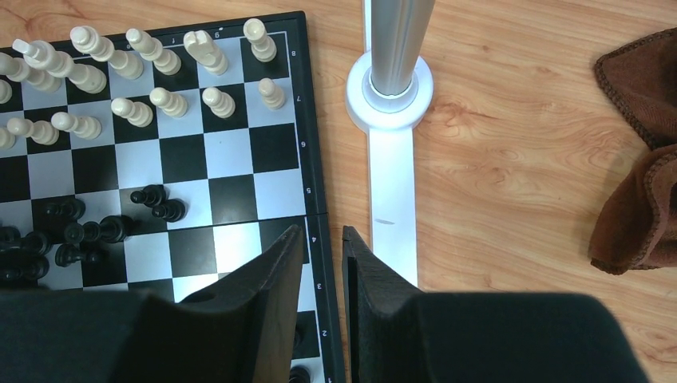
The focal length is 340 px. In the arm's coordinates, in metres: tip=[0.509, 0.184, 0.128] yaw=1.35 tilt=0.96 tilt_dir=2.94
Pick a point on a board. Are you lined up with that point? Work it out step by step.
Board: at (235, 163)
Where the gripper would land, going straight down: (329, 229)
Error right in the picture ~ -0.064 m
Error up in the picture ~ 0.045 m
Picture right, in the arm's axes = (cos(yaw), sin(yaw)) = (cos(1.35), sin(1.35)) = (0.219, 0.976)
Picture up, in the arm's axes = (-sin(yaw), cos(yaw)) = (-0.976, 0.219)
Move = error right * picture right + error up * picture up = -0.064 * (0.219, 0.976) + 0.045 * (-0.976, 0.219) = (-0.058, -0.053) m
Target = tip + move = (0.509, 0.184) + (-0.058, -0.053) = (0.451, 0.131) m
Distance to move = sqrt((-0.058)**2 + (-0.053)**2) = 0.079 m
Lined up (within 0.02 m)? 0.079 >= 0.02, so no
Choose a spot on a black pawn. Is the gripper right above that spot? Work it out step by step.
Black pawn: at (170, 211)
Where the gripper would land, going straight down: (329, 229)
Error right in the picture ~ -0.102 m
Error up in the picture ~ 0.012 m
Picture right, in the arm's axes = (cos(yaw), sin(yaw)) = (cos(1.35), sin(1.35)) = (0.219, 0.976)
Picture up, in the arm's axes = (-sin(yaw), cos(yaw)) = (-0.976, 0.219)
Move = error right * picture right + error up * picture up = -0.102 * (0.219, 0.976) + 0.012 * (-0.976, 0.219) = (-0.034, -0.097) m
Target = tip + move = (0.509, 0.184) + (-0.034, -0.097) = (0.475, 0.087) m
Distance to move = sqrt((-0.034)**2 + (-0.097)**2) = 0.103 m
Lined up (within 0.02 m)? 0.103 >= 0.02, so no
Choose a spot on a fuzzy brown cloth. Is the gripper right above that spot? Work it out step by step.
Fuzzy brown cloth: at (633, 241)
Where the gripper would land, going straight down: (329, 229)
Error right in the picture ~ 0.195 m
Error up in the picture ~ -0.005 m
Picture right, in the arm's axes = (cos(yaw), sin(yaw)) = (cos(1.35), sin(1.35)) = (0.219, 0.976)
Picture up, in the arm's axes = (-sin(yaw), cos(yaw)) = (-0.976, 0.219)
Move = error right * picture right + error up * picture up = 0.195 * (0.219, 0.976) + (-0.005) * (-0.976, 0.219) = (0.048, 0.189) m
Target = tip + move = (0.509, 0.184) + (0.048, 0.189) = (0.557, 0.373) m
Distance to move = sqrt(0.048**2 + 0.189**2) = 0.195 m
Lined up (within 0.02 m)? 0.195 >= 0.02, so no
